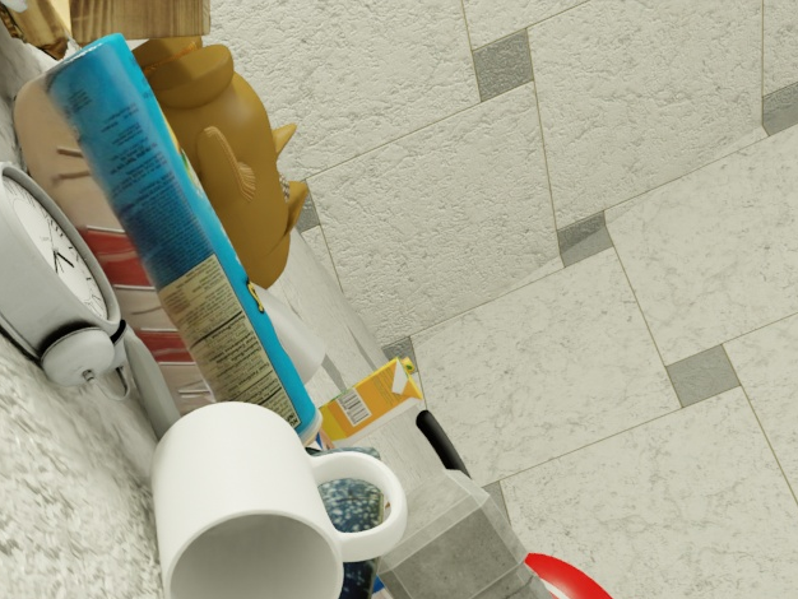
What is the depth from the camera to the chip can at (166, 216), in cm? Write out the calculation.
Edges: (95, 41), (309, 447)
Physical span across the view ≈ 23.9 cm
Span in the image = sqrt((309 - 95)^2 + (447 - 41)^2) = 459 px
Focal length ≈ 1170 px
Depth = focal length * physical span / span in the image = 1170 * 23.9 / 459 = 60.9 cm
